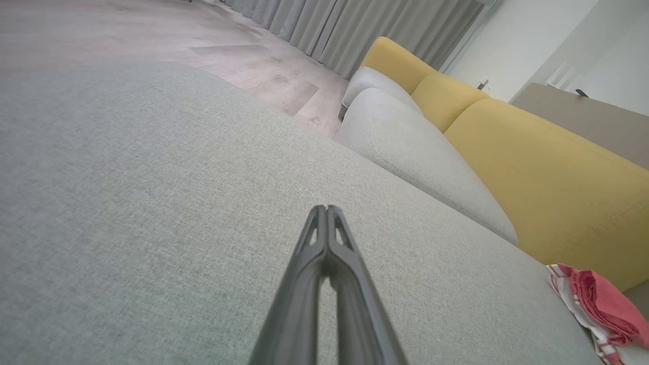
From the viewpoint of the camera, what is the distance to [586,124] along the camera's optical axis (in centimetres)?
107.2

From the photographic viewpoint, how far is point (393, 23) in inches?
119.09

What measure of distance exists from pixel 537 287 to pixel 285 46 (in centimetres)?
325.4

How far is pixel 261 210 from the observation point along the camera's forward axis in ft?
0.665

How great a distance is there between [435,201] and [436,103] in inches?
67.65

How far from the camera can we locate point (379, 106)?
1038 mm

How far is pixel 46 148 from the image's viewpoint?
155 mm

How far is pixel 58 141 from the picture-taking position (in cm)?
16.3

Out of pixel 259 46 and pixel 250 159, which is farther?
pixel 259 46

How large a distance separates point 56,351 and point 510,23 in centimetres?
309.9

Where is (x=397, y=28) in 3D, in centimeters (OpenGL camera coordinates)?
(92.3, 206.2, -304.6)

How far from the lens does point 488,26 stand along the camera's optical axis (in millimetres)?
2503

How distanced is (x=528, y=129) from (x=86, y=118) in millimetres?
1307

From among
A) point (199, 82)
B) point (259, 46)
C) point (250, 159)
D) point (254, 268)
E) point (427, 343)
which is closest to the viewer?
point (254, 268)

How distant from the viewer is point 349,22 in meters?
3.077

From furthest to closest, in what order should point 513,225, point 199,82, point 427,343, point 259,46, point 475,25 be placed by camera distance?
point 475,25, point 259,46, point 513,225, point 199,82, point 427,343

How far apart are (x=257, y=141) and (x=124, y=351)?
0.219 metres

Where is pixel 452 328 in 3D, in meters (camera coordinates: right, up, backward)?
(0.110, -0.117, -0.209)

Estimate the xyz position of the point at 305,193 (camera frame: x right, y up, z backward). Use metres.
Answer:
(-0.018, 0.000, -0.247)

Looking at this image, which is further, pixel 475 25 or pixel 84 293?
pixel 475 25

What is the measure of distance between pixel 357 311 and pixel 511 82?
2.254 meters

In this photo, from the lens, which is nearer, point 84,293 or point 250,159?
point 84,293

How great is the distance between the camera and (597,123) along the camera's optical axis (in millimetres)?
1025
